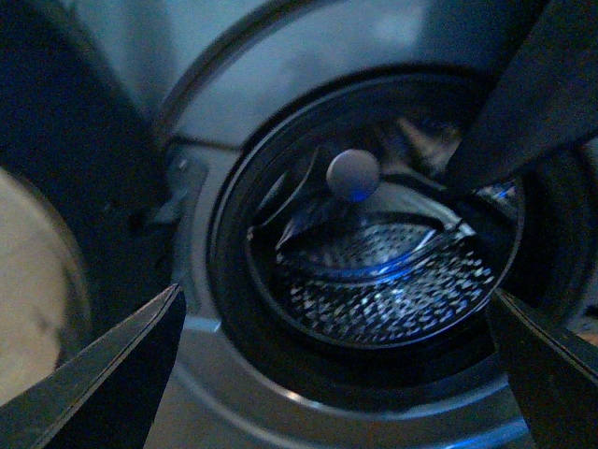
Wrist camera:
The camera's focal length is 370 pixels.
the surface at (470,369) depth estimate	0.43 meters
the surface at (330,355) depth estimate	0.46 meters
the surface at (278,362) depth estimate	0.41 meters
